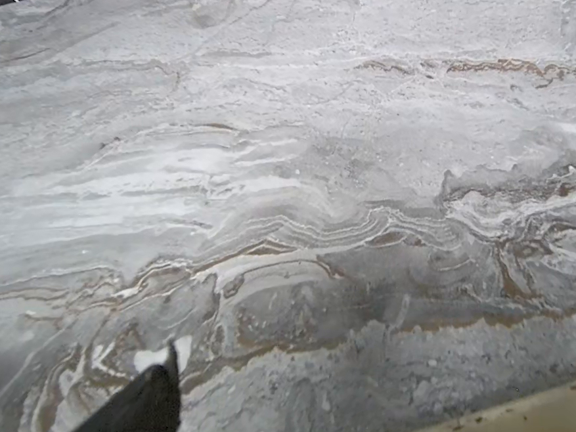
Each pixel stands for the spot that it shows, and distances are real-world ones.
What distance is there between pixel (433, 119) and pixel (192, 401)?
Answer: From pixel (433, 119) to pixel (192, 401) it is 0.152 m.
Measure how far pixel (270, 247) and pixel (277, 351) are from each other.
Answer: Measured point to point, pixel (270, 247) and pixel (277, 351) are 0.042 m apart.
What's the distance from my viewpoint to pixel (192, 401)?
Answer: The camera sees pixel (192, 401) at a depth of 0.178 m.
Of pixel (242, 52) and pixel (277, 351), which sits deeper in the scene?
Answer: Between pixel (242, 52) and pixel (277, 351), the more distant from the lens is pixel (242, 52).
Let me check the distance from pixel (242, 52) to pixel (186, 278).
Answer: The direct distance between pixel (242, 52) and pixel (186, 278) works out to 0.145 m.
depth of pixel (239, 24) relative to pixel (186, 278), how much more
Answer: From the camera, pixel (239, 24) is more distant than pixel (186, 278) by 0.097 m.
